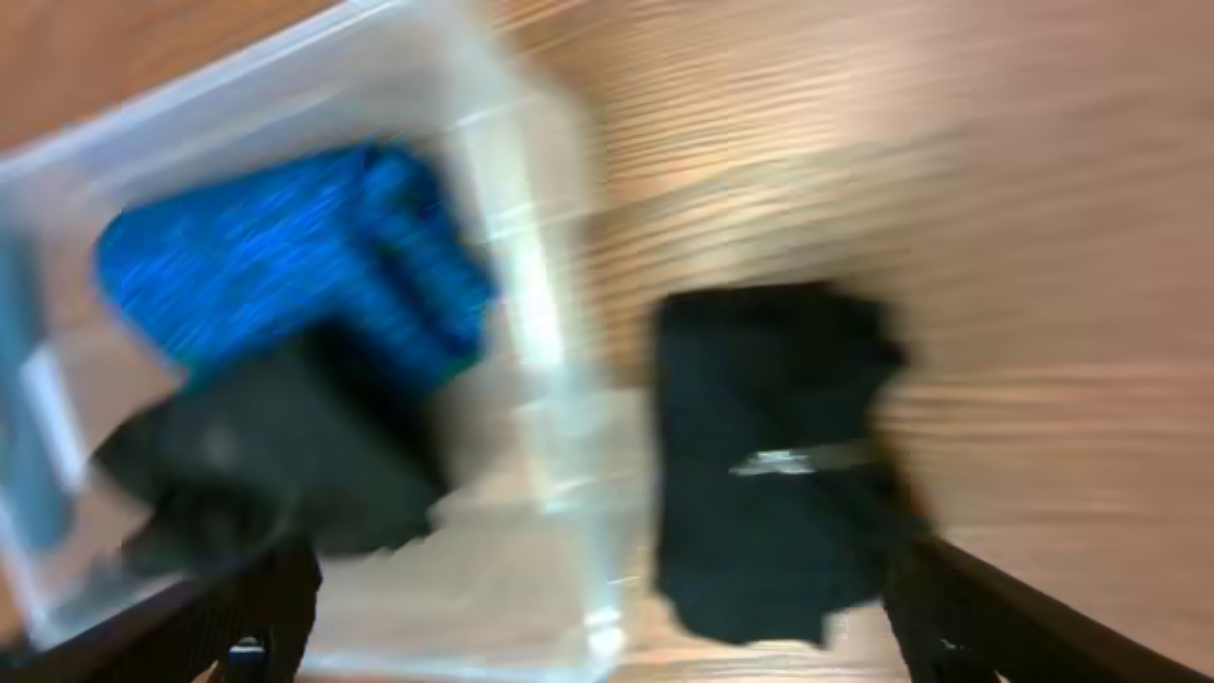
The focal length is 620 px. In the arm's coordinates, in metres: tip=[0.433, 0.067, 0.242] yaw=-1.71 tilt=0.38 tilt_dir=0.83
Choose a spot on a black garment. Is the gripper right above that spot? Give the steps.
Black garment: at (778, 359)
Spot straight below the gripper: (740, 325)
Offset right in the image ≈ 0.017 m
Offset up in the image ≈ -0.015 m
Image right, in the arm's axes = (cos(yaw), sin(yaw)) = (cos(-1.71), sin(-1.71)) = (-0.139, -0.990)
Image up, in the arm's axes = (-sin(yaw), cos(yaw)) = (0.990, -0.139)
Move = offset right * image right + offset up * image up = 0.017 * (-0.139, -0.990) + (-0.015) * (0.990, -0.139) = (-0.017, -0.015) m
Target = tip + move = (0.433, 0.067) + (-0.017, -0.015) = (0.416, 0.052) m
Distance to move = sqrt((-0.017)^2 + (-0.015)^2) = 0.023 m
Lined up (within 0.02 m)? 0.023 >= 0.02, so no
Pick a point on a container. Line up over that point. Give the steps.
Container: at (486, 606)
Spot straight below the gripper: (740, 325)
Offset right in the image ≈ -0.169 m
Offset up in the image ≈ -0.222 m
Image right, in the arm's axes = (cos(yaw), sin(yaw)) = (cos(-1.71), sin(-1.71)) = (-0.139, -0.990)
Image up, in the arm's axes = (-sin(yaw), cos(yaw)) = (0.990, -0.139)
Move = offset right * image right + offset up * image up = -0.169 * (-0.139, -0.990) + (-0.222) * (0.990, -0.139) = (-0.196, 0.198) m
Target = tip + move = (0.433, 0.067) + (-0.196, 0.198) = (0.237, 0.265) m
Distance to move = sqrt((-0.196)^2 + 0.198^2) = 0.279 m
Already lined up (within 0.02 m)? 0.279 >= 0.02, so no
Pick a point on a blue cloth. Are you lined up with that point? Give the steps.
Blue cloth: at (313, 243)
Spot straight below the gripper: (740, 325)
Offset right in the image ≈ -0.226 m
Offset up in the image ≈ 0.033 m
Image right, in the arm's axes = (cos(yaw), sin(yaw)) = (cos(-1.71), sin(-1.71)) = (-0.139, -0.990)
Image up, in the arm's axes = (-sin(yaw), cos(yaw)) = (0.990, -0.139)
Move = offset right * image right + offset up * image up = -0.226 * (-0.139, -0.990) + 0.033 * (0.990, -0.139) = (0.064, 0.219) m
Target = tip + move = (0.433, 0.067) + (0.064, 0.219) = (0.497, 0.286) m
Distance to move = sqrt(0.064^2 + 0.219^2) = 0.228 m
Lined up (within 0.02 m)? 0.228 >= 0.02, so no
